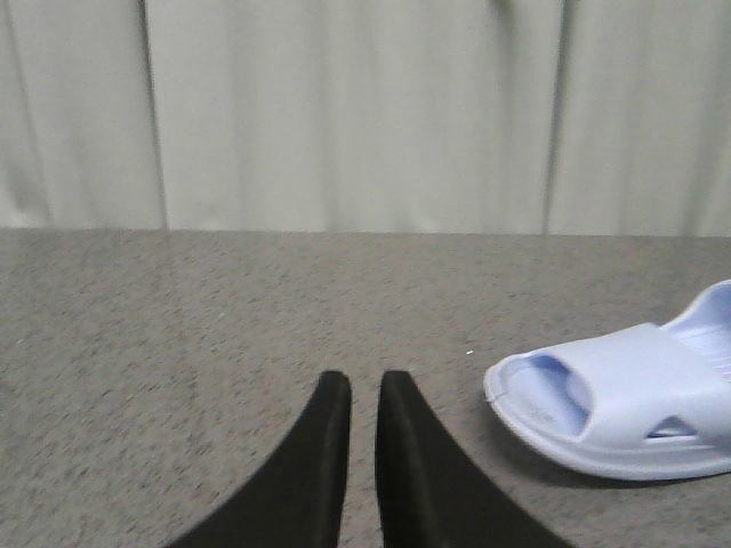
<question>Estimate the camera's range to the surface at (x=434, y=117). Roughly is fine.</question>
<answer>61 centimeters.</answer>
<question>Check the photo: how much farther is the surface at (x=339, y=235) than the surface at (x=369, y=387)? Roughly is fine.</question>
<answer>25 centimeters.</answer>
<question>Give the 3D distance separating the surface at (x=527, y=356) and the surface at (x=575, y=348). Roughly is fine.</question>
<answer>3 centimeters.</answer>
